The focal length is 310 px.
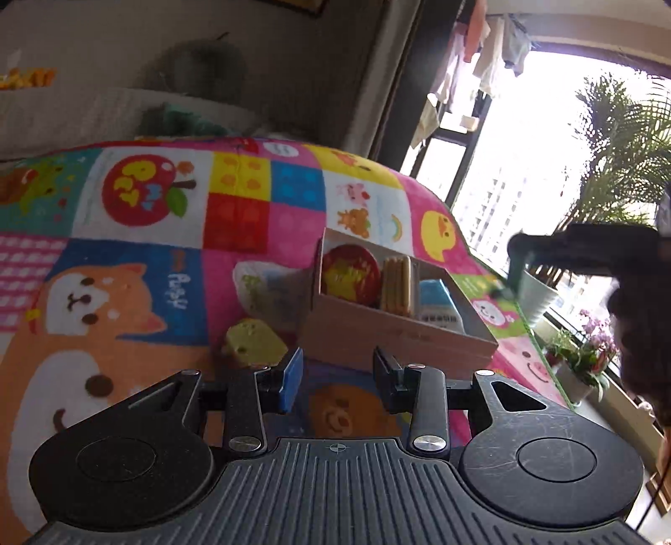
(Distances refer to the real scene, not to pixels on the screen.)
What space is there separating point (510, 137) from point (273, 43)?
6.836ft

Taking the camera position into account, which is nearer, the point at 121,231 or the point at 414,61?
the point at 121,231

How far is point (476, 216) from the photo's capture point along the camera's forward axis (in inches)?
100.73

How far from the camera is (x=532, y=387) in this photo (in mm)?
355

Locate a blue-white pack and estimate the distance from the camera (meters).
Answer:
(437, 306), 0.327 meters

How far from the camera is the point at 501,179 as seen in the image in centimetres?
230.0

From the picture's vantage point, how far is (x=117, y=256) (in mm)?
309

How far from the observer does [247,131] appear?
38.22 inches

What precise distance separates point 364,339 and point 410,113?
1.110 m

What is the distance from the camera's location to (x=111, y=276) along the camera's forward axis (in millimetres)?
275

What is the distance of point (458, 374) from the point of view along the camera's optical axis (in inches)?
11.63

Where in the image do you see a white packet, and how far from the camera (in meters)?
(268, 289), 0.368 meters

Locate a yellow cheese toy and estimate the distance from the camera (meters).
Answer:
[253,341], 0.242 meters

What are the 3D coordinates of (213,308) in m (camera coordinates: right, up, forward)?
(-0.124, -0.031, 0.299)

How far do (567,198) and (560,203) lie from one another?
81 millimetres

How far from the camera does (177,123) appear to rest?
2.652 feet

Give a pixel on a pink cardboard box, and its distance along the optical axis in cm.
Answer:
(389, 332), 27.2 cm

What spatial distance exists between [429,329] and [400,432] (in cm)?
9.6

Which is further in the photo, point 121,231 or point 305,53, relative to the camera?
point 305,53

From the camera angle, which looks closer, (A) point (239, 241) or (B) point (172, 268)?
(B) point (172, 268)

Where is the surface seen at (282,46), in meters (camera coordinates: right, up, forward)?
(-0.223, 0.965, 1.035)
